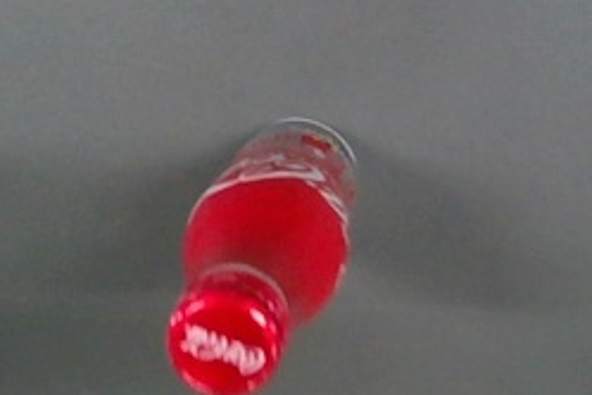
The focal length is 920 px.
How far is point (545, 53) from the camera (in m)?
0.384
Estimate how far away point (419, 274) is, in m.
0.403
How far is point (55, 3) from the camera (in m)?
0.385
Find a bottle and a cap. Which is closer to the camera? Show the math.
Bottle: at (265, 239), depth ~ 26.2 cm
Cap: at (229, 324), depth ~ 22.8 cm
Comparison: 22.8 < 26.2
Answer: cap
